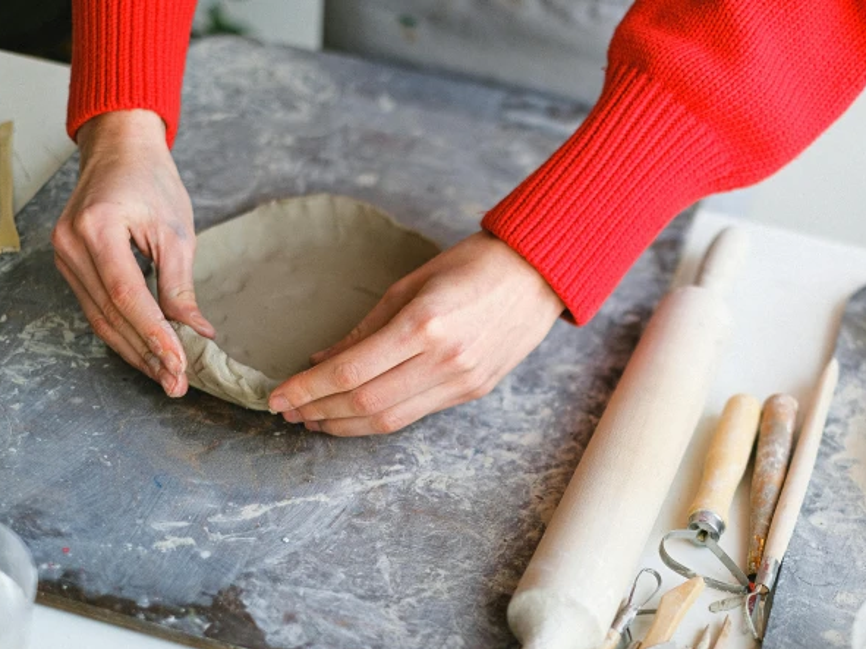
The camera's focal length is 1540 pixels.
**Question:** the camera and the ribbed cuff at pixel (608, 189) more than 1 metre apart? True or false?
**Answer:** False

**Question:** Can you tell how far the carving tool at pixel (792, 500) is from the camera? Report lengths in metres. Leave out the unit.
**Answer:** 0.776

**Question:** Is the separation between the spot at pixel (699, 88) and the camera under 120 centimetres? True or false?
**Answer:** True

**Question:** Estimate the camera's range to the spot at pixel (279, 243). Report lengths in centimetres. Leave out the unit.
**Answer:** 91.1

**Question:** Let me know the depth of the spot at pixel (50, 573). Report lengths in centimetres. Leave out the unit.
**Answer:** 72.5

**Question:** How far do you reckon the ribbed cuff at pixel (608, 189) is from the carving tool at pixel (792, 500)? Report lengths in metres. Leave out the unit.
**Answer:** 0.190

